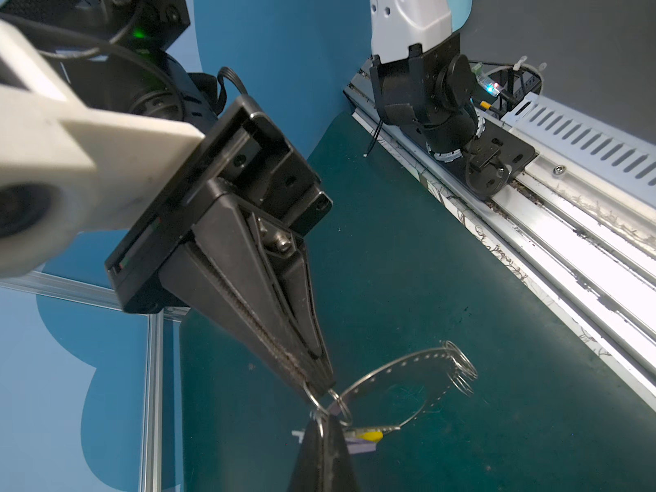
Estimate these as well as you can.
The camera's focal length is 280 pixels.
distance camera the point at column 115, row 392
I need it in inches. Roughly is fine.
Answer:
22 inches.
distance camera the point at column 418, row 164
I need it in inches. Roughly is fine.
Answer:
17 inches.
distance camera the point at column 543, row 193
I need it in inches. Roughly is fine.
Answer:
12 inches.
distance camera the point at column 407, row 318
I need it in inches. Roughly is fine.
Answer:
14 inches.
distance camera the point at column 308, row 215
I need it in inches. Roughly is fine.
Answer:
6 inches.
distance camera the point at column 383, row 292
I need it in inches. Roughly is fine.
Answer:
15 inches.
